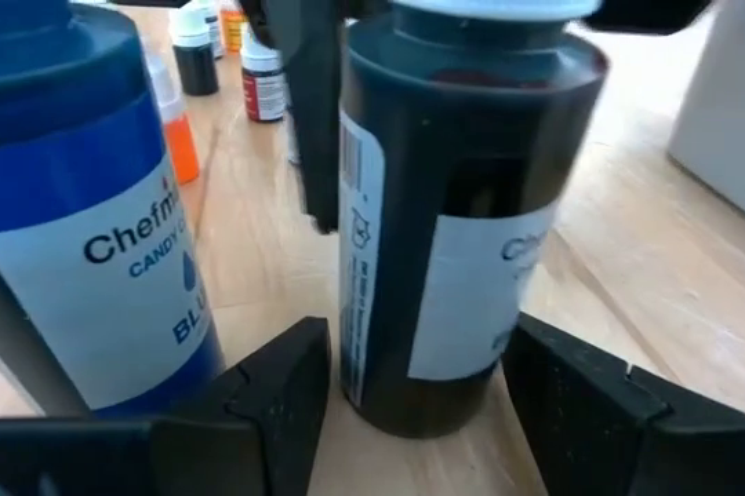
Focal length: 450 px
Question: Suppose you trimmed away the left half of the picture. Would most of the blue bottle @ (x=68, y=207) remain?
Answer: no

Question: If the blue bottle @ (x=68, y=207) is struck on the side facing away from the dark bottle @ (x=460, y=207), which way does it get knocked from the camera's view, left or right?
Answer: right

